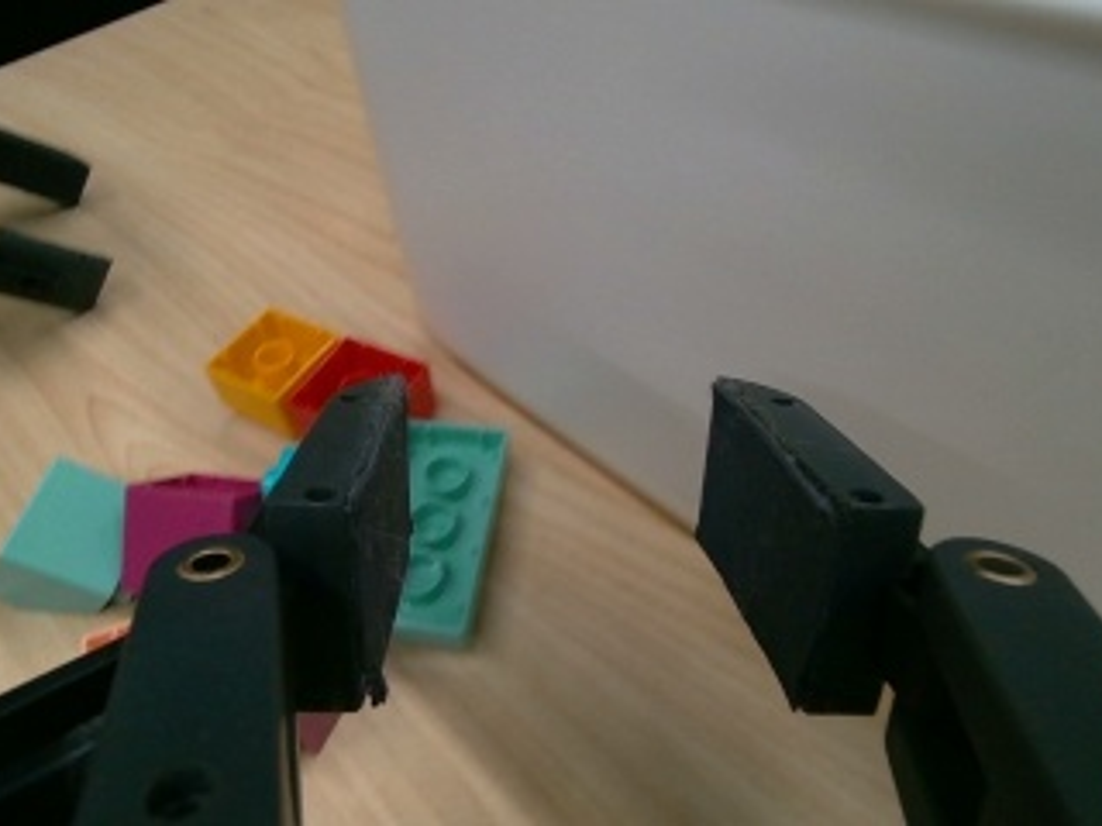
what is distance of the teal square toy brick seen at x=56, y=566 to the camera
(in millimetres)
approx. 191 mm

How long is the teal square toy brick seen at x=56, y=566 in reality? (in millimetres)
approx. 38 mm

